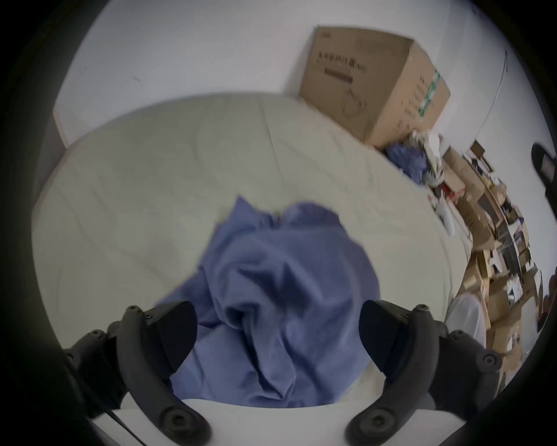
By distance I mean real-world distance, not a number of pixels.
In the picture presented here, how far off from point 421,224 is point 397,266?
21.5cm

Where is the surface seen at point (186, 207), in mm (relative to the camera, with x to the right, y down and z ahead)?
(-148, -26, 236)

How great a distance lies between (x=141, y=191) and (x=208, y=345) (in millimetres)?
281

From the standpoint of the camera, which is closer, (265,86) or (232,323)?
(232,323)

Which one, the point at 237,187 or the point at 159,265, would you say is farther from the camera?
the point at 237,187

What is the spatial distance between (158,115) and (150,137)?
211 millimetres

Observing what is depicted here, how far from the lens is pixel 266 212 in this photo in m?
0.26

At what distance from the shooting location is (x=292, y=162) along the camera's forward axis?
349mm

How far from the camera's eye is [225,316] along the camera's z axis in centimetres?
14.8

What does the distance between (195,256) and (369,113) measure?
0.71 m

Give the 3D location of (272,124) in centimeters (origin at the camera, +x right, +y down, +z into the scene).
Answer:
(-2.0, -30.9, 45.1)

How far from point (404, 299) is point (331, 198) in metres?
0.24

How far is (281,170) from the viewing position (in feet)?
1.06

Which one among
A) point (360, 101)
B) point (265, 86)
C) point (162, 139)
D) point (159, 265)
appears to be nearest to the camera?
point (159, 265)

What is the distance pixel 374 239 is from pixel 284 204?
0.597 feet

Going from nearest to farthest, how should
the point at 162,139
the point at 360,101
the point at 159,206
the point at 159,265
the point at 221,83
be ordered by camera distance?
the point at 159,265
the point at 159,206
the point at 162,139
the point at 360,101
the point at 221,83

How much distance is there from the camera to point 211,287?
164 mm

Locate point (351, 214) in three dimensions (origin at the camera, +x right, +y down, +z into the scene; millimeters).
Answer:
(141, -18, 299)

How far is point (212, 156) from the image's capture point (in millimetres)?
313

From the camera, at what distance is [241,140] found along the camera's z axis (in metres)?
0.37

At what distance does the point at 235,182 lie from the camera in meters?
0.28

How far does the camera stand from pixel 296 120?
509mm

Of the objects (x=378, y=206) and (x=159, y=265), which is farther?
(x=378, y=206)
